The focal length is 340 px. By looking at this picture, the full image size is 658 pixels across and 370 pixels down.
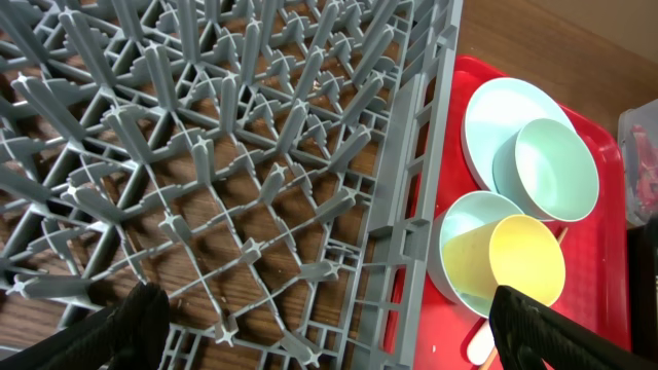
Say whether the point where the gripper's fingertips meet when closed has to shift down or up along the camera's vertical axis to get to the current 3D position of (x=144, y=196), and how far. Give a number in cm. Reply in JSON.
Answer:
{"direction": "up", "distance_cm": 2.6}

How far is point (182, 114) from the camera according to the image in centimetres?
29.3

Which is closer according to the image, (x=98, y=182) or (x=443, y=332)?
(x=98, y=182)

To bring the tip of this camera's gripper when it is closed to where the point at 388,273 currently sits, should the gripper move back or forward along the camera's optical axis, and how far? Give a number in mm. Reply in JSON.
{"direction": "forward", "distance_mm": 164}

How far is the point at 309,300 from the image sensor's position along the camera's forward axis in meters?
0.284

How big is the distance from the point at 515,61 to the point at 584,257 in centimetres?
27.8

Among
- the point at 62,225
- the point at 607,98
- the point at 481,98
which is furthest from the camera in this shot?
the point at 607,98

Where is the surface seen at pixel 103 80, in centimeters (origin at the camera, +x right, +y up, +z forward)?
(-18.2, 8.5, 26.5)

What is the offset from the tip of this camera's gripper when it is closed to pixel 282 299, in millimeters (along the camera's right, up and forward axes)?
(-40, -63, 188)

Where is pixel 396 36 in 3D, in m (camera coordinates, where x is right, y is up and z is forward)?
(0.079, 0.177, 0.394)

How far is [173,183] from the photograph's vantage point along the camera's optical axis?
0.285 metres

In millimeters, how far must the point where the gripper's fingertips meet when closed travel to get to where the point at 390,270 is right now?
173

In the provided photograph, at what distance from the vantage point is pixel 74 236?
0.239 m

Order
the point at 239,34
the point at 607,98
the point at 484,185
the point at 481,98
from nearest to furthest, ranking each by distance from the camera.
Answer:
the point at 239,34
the point at 484,185
the point at 481,98
the point at 607,98

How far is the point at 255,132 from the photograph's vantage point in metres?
0.316

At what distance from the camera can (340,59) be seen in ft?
1.183

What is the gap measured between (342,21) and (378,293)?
0.286 meters

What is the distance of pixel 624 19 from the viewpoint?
520 millimetres

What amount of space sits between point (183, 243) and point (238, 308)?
0.070 metres

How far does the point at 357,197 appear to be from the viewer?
0.324 metres

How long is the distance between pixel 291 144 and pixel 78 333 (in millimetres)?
240

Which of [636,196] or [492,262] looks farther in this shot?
[636,196]

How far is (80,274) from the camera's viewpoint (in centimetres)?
24.1

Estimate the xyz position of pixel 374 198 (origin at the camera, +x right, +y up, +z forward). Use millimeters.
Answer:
(43, -12, 322)

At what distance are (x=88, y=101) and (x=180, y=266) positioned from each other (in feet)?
0.529

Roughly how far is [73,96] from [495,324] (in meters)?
0.327

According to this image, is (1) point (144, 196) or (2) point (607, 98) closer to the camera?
(1) point (144, 196)
